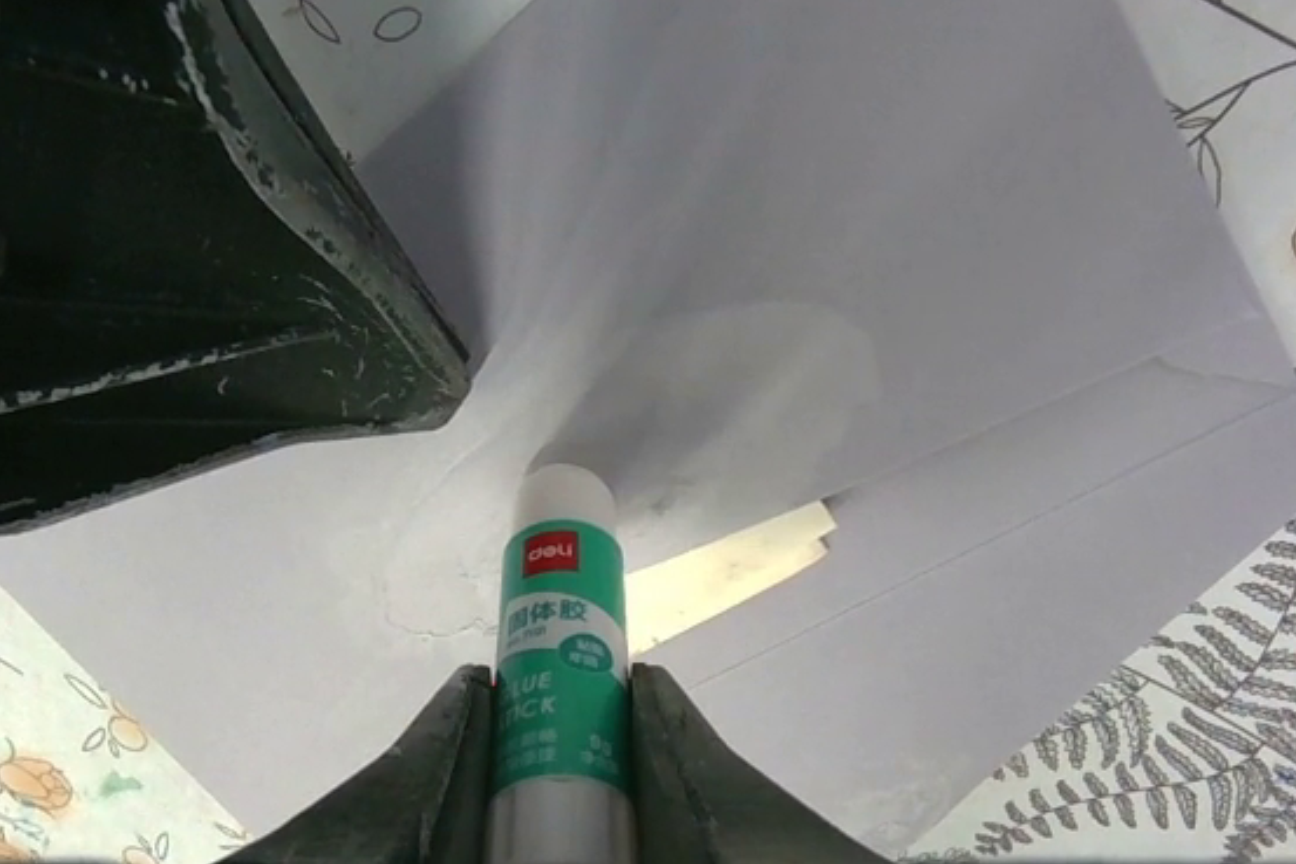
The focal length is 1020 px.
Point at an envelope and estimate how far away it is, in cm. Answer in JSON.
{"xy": [809, 228], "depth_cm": 15.1}
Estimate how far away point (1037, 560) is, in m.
0.171
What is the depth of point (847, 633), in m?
0.184
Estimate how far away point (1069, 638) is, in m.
0.177
